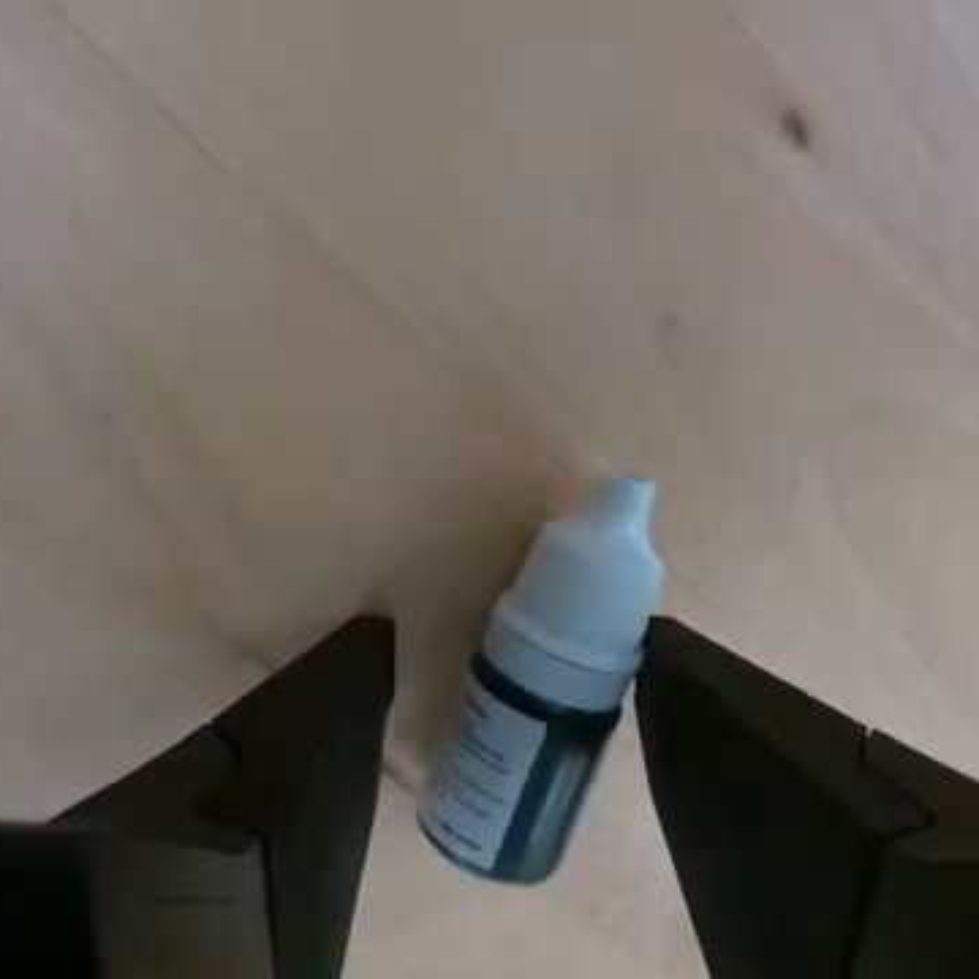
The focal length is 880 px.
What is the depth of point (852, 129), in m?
0.10
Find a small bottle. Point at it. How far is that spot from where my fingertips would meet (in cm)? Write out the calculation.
Where the fingertips would meet: at (505, 653), depth ≈ 11.0 cm
Small bottle: at (550, 692), depth ≈ 9.4 cm
Ahead = object depth − fingertip depth = 9.4 − 11.0 = -1.6 cm
Right of the fingertips ≈ 0.3 cm
Down from the fingertips ≈ 0.1 cm
Total distance = √(ahead² + right² + down²) = √((-1.6)² + 0.3² + 0.1²) = 1.6 cm
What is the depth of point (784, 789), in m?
0.07
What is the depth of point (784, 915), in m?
0.07
